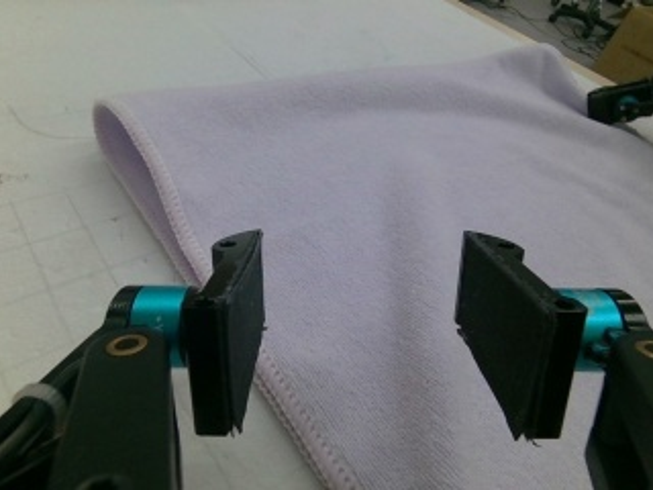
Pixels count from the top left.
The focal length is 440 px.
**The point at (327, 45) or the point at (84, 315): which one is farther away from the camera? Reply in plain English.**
Comparing the point at (327, 45) with the point at (84, 315), the object at greater depth is the point at (327, 45).

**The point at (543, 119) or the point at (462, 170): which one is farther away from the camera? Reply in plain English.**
Comparing the point at (543, 119) with the point at (462, 170), the object at greater depth is the point at (543, 119).

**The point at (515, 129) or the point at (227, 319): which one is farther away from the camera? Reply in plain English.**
Comparing the point at (515, 129) with the point at (227, 319), the object at greater depth is the point at (515, 129).

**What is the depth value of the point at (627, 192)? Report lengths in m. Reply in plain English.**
The distance from the camera to the point at (627, 192) is 0.292 m.

